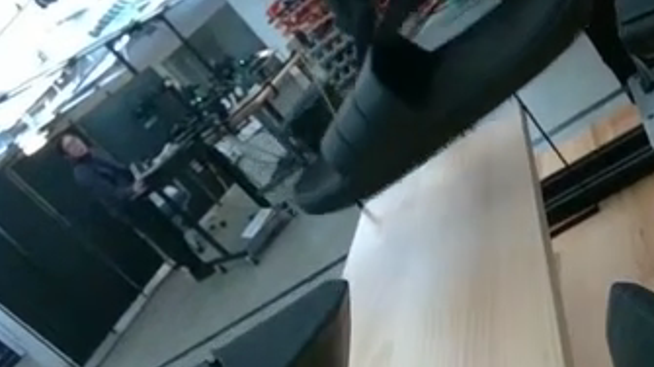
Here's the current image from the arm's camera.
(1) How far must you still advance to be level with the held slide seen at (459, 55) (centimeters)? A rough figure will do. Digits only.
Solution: 34
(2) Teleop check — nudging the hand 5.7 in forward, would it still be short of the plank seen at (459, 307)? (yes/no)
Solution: yes
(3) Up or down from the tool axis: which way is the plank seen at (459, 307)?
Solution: down
